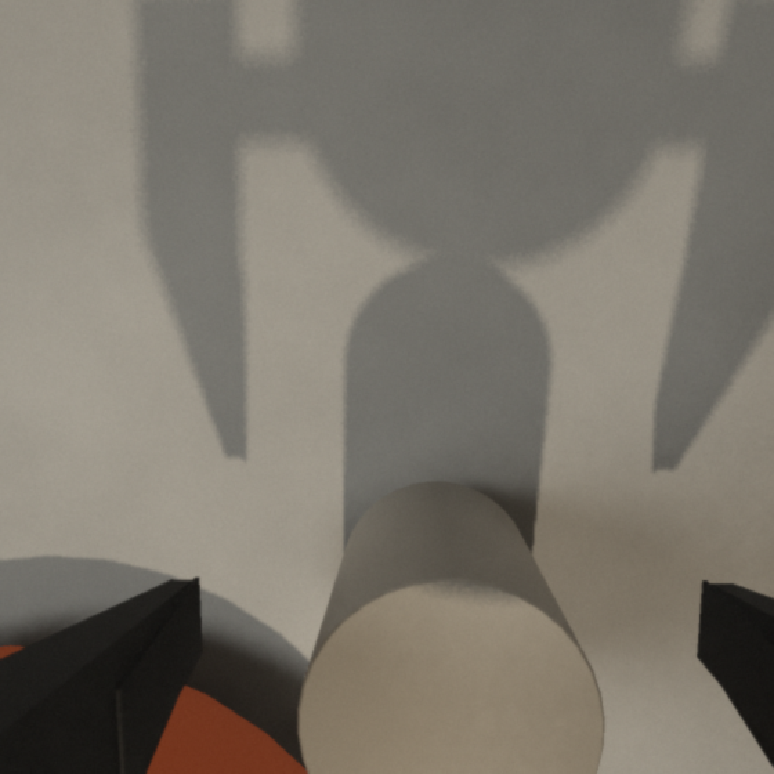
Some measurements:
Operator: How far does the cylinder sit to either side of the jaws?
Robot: left 0.3cm
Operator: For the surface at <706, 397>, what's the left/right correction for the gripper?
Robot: right 6.5cm
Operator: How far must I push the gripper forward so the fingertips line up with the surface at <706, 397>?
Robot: 3.7cm
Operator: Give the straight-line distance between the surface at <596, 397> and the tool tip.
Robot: 6.6cm
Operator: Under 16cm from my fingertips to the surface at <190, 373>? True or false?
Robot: true
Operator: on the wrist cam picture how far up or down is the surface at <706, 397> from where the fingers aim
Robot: up 3.8cm
